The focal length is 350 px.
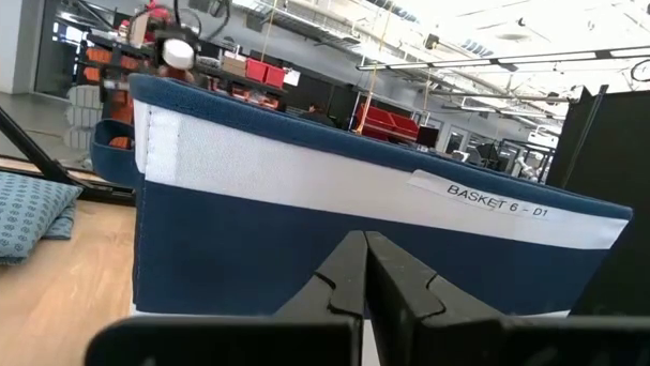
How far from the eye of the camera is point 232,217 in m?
0.14

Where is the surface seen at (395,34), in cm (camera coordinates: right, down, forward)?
(89.9, -188.9, 440.3)

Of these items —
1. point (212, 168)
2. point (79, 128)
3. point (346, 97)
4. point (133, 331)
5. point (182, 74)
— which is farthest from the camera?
point (346, 97)

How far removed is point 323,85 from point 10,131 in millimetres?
3779

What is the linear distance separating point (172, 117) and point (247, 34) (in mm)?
4436

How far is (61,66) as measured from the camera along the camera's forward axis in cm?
403.2

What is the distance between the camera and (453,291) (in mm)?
66

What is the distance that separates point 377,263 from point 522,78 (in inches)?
214.05

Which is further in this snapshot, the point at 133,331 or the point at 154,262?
the point at 154,262

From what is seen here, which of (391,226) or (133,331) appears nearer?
(133,331)

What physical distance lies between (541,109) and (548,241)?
217.05 inches

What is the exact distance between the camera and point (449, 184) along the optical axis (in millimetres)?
179

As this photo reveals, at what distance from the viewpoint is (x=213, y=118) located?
128mm

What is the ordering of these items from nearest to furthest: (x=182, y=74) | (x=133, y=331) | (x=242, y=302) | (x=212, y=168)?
(x=133, y=331) → (x=212, y=168) → (x=242, y=302) → (x=182, y=74)

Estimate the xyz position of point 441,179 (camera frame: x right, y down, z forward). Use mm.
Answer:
(59, -2, 176)

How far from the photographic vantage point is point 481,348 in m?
0.04

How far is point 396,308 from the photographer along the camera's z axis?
70 mm

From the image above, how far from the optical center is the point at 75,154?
224.5cm

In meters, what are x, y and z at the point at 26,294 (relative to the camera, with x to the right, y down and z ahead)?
(-0.313, 0.117, 0.361)

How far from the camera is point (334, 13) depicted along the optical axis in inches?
163.63

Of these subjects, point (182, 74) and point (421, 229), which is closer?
point (421, 229)

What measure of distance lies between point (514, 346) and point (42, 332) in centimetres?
41.9

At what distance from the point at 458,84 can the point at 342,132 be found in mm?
5208
